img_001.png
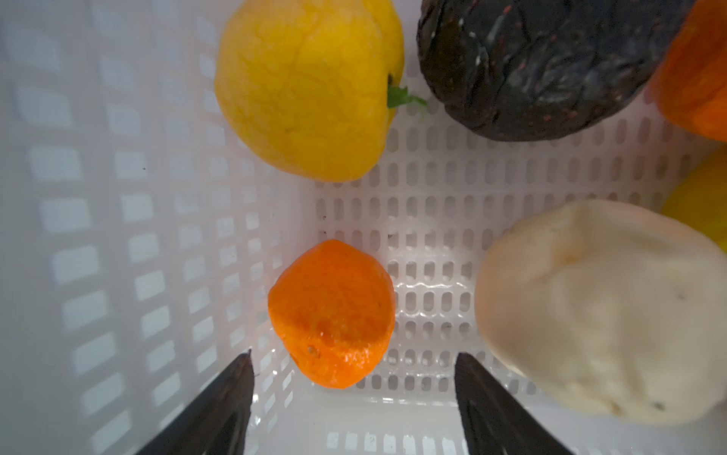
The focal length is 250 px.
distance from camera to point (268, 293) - 11.6 cm.
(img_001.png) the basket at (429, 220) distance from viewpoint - 13.3 cm.
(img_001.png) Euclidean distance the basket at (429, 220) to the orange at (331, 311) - 6.7 cm.
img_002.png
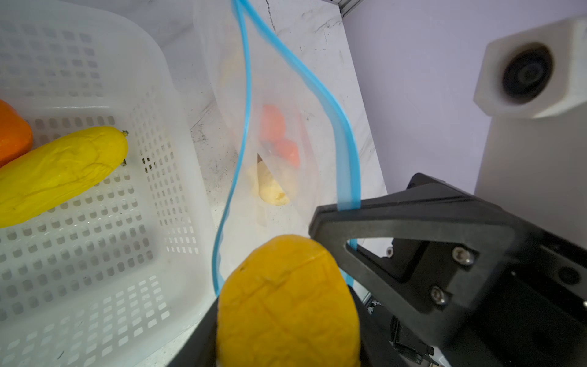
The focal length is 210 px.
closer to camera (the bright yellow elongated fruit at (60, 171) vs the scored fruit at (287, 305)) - The scored fruit.
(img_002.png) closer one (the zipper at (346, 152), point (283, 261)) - Point (283, 261).
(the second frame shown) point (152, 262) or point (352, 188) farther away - Point (152, 262).
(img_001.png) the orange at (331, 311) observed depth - 9.8 cm.
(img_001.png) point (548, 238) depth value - 8.5 cm.
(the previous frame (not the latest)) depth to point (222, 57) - 7.4 cm.
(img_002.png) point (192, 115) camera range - 31.0 cm.
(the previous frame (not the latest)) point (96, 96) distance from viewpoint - 6.2 cm.
